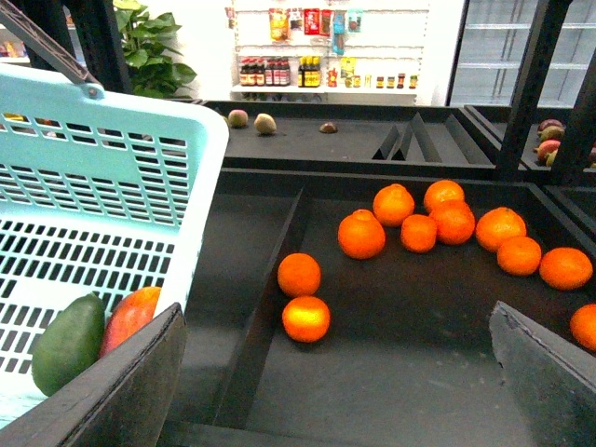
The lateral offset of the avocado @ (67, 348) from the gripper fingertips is 20.1cm to the left.
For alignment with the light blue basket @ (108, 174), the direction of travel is left.
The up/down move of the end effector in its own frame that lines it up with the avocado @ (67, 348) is 17.1cm down.
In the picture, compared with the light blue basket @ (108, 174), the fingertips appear lower.
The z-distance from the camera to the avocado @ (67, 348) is 30.6cm.
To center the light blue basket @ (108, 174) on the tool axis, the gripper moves 19.9cm to the left and 6.8cm down.
